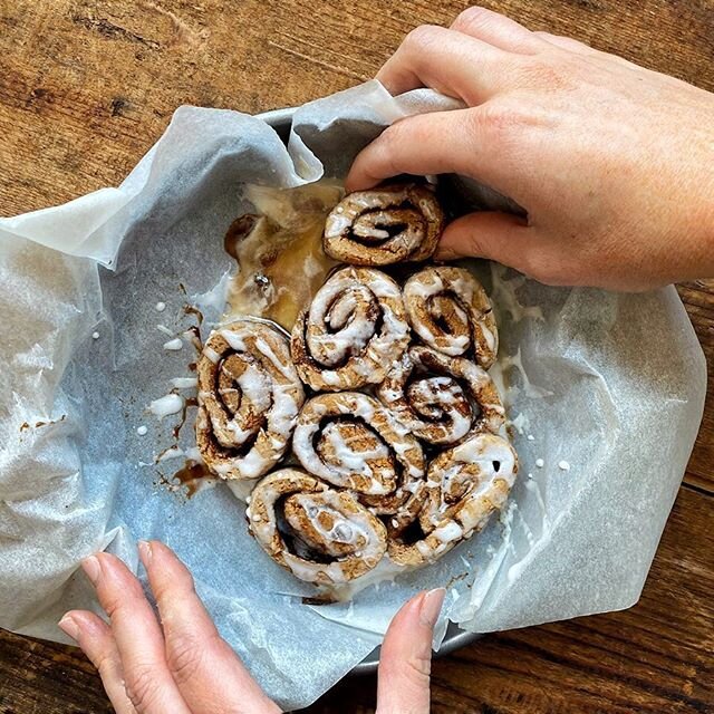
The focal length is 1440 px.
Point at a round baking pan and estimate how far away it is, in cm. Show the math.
Position in the image: (454, 630)
Opposite edges: (276, 113), (441, 653)
Apparent span = sqrt((441 - 276)^2 + (653 - 113)^2) = 565 px
Actual span: about 22.5 cm
Distance = focal length * actual span / apparent span = 1440 * 22.5 / 565 = 57.3 cm
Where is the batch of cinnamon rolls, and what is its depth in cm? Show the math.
Position in the image: (364, 402)
Opposite edges: (324, 582), (411, 184)
Apparent span = sqrt((411 - 324)^2 + (582 - 184)^2) = 407 px
Actual span: about 16.6 cm
Distance = focal length * actual span / apparent span = 1440 * 16.6 / 407 = 58.7 cm
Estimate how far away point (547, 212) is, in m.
0.526
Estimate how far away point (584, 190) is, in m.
0.515
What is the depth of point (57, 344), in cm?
55.6
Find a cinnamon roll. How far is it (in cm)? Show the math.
Position in the image: (245, 399)
Opposite edges: (240, 478), (251, 321)
Apparent span = sqrt((251 - 240)^2 + (478 - 321)^2) = 157 px
Actual span: about 6.4 cm
Distance = focal length * actual span / apparent span = 1440 * 6.4 / 157 = 58.7 cm
